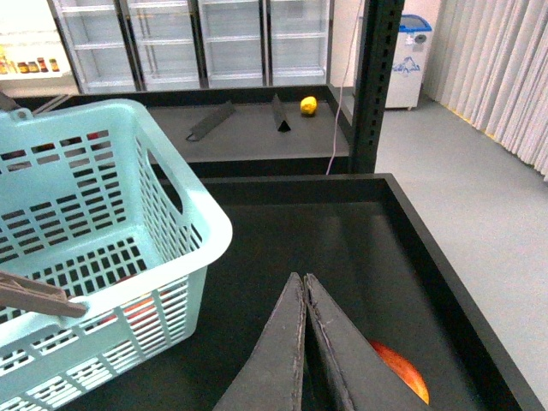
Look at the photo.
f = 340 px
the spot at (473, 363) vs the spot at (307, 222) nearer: The spot at (473, 363).
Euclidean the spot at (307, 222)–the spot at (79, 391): 57.3 cm.
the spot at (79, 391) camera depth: 33.5 cm.
